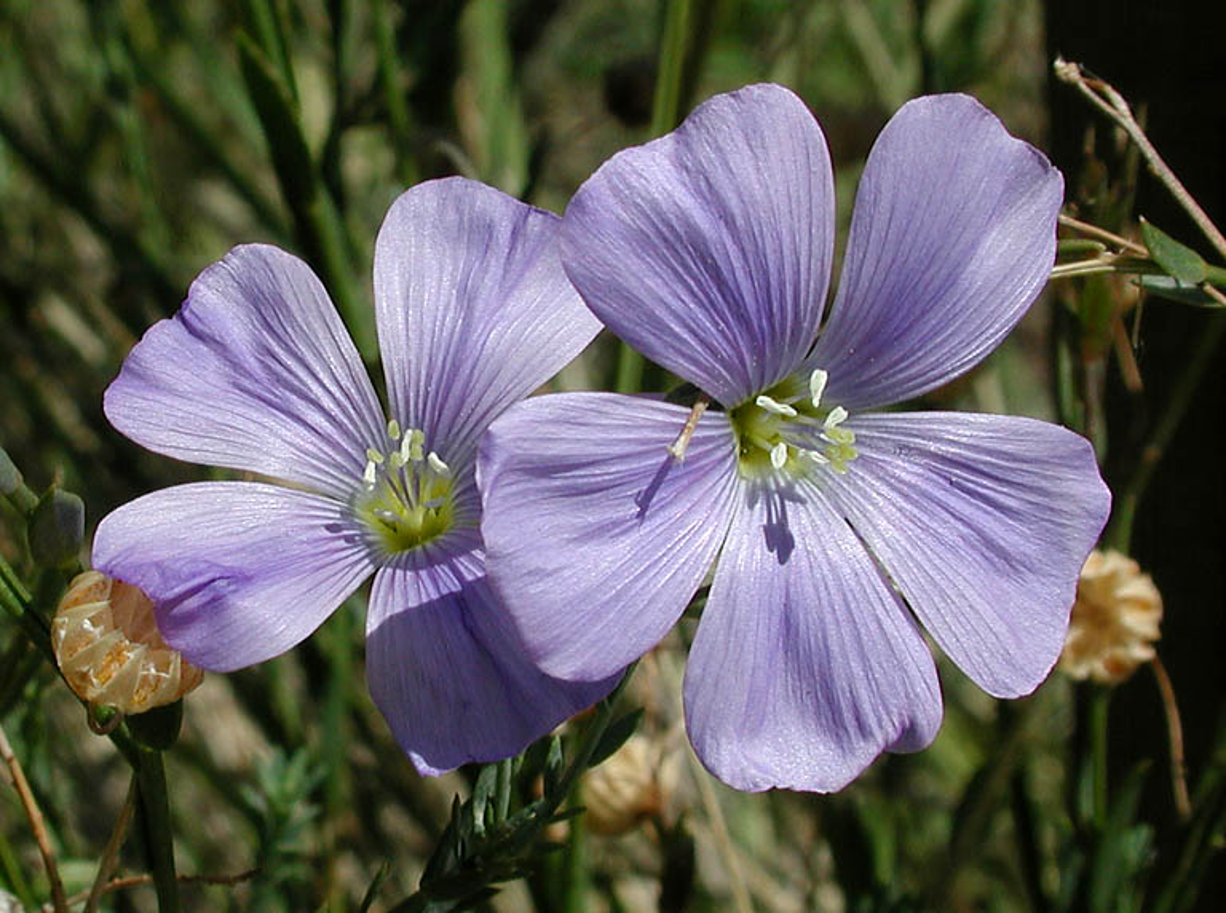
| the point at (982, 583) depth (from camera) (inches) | 4.1 |
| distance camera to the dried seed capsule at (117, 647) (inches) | 4.0 |
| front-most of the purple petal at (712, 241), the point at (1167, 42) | purple petal at (712, 241) |
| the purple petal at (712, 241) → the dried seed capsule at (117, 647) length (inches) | 1.3 |
